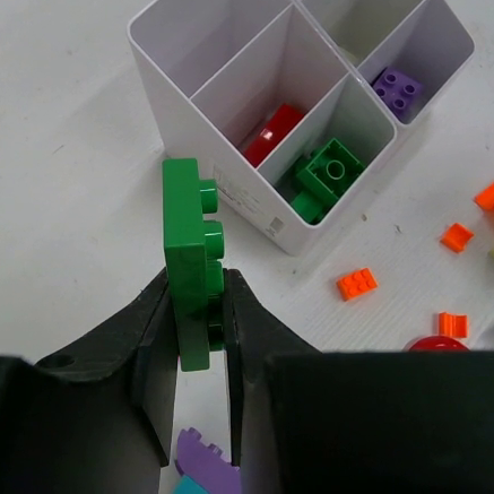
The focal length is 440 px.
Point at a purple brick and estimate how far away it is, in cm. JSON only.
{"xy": [396, 87], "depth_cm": 33.1}
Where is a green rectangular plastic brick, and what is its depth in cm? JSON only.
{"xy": [192, 239], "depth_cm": 10.4}
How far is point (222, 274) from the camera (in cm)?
12.3
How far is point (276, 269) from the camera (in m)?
0.330
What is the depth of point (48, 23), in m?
0.412
